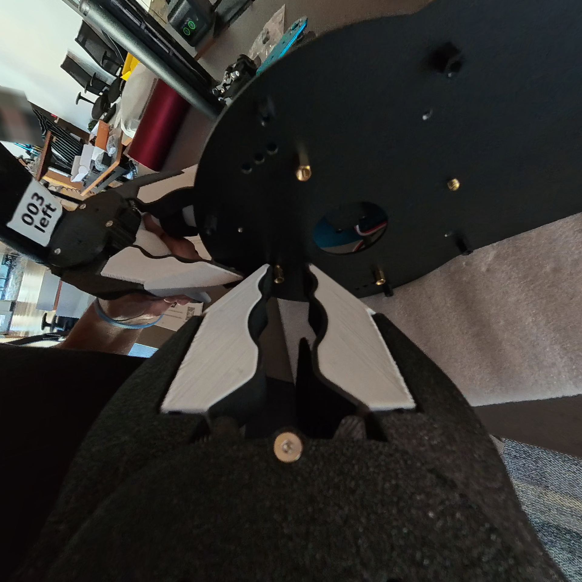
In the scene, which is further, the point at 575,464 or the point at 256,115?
the point at 575,464

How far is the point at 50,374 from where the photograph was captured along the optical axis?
0.196m

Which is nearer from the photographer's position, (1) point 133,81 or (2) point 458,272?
(2) point 458,272

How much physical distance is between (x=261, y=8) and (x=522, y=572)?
60.5 centimetres

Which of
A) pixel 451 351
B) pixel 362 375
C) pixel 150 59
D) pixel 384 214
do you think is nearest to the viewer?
pixel 362 375

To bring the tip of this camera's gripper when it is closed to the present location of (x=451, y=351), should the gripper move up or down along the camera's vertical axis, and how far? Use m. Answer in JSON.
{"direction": "down", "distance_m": 0.054}

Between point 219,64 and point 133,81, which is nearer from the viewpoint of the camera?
point 219,64

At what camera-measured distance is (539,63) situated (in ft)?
0.247

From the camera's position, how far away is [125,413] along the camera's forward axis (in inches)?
2.43

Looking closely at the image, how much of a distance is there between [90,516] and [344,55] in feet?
0.401

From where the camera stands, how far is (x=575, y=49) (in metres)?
0.073

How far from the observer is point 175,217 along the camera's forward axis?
20.5 centimetres

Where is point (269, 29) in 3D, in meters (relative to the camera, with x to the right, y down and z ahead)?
(-0.030, -0.376, 0.351)

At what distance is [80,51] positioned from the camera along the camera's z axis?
399.8 centimetres

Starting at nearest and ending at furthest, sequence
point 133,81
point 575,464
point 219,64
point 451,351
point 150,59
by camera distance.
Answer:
point 451,351 < point 150,59 < point 219,64 < point 133,81 < point 575,464

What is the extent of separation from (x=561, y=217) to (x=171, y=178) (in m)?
0.256

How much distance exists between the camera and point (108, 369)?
0.723ft

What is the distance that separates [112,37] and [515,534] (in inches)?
20.59

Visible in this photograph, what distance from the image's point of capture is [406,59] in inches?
2.86

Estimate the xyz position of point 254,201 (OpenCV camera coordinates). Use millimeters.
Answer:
(-17, -41, 112)

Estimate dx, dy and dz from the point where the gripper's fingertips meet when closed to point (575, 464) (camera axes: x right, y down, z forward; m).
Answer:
(0.825, 0.519, 0.555)

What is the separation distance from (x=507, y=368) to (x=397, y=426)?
0.130 meters

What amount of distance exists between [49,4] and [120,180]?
2.948 m

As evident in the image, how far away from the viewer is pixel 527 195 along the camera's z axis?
0.394 ft

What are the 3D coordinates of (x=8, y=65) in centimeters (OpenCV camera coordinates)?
(-489.3, -391.1, 423.2)

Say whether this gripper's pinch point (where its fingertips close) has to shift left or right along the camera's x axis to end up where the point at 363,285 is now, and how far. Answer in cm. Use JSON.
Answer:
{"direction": "right", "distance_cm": 5.5}

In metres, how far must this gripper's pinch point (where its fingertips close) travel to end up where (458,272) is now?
0.114
